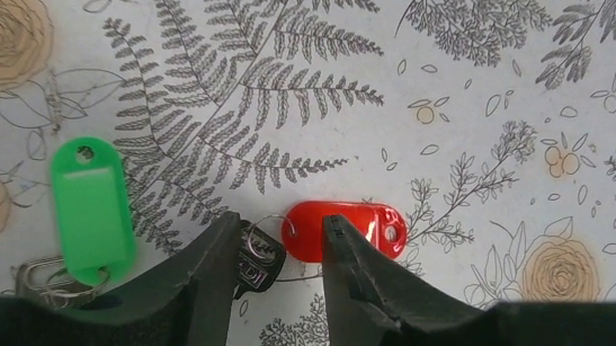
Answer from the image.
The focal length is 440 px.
1. If a robot misplaced the red tag located at (377, 222) onto the green key located at (87, 171)'s location, which direction in the image fixes it, right or left?
Right.
2. If something is placed just right of the green key located at (87, 171) in the picture, is it on the side of the green key located at (87, 171) that faces the red tag located at (377, 222)?
Yes.
